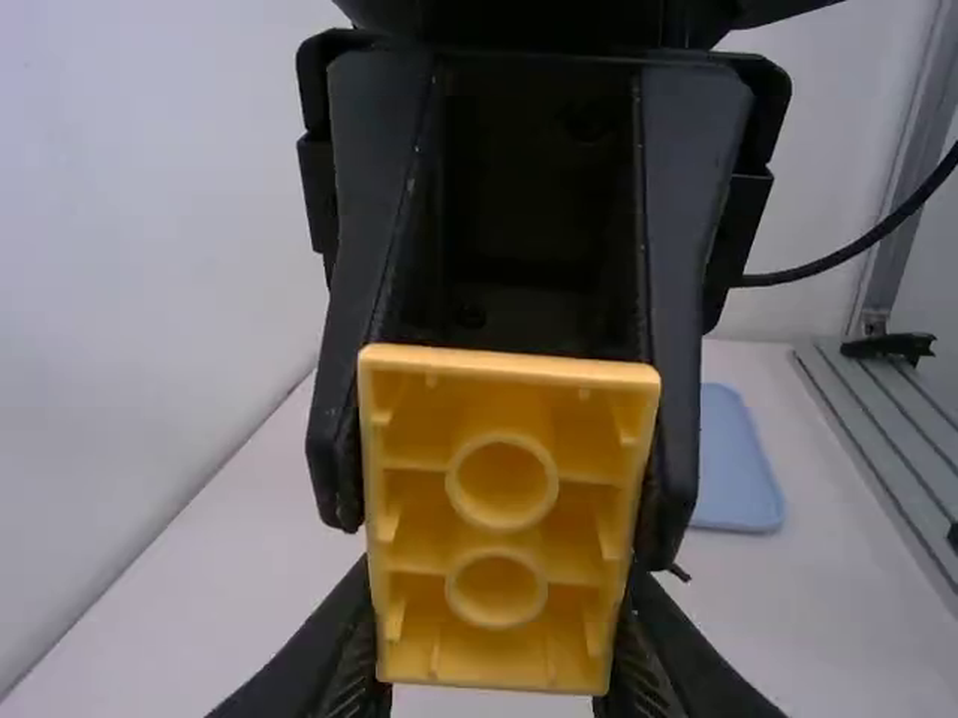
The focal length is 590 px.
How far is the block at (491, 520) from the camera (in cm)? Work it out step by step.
True span ≈ 3.3 cm
Opposite edges: (365, 512), (632, 531)
Span in pixels = √((632 − 365)² + (531 − 512)²) = 268 px
Distance from the camera = focal length × true span / span in pixels = 590 × 3.3 / 268 = 7.3 cm
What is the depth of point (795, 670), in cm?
41.0
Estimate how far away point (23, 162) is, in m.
0.403
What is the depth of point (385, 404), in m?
0.067
